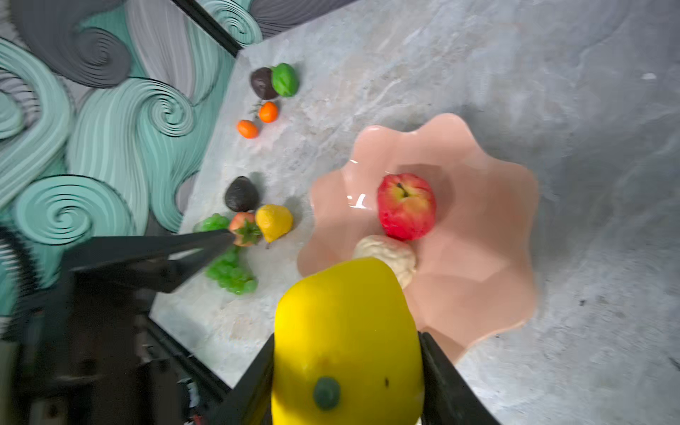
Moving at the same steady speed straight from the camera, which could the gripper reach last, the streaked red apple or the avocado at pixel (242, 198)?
The avocado

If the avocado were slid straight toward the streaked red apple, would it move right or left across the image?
Right

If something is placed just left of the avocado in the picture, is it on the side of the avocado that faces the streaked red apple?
No

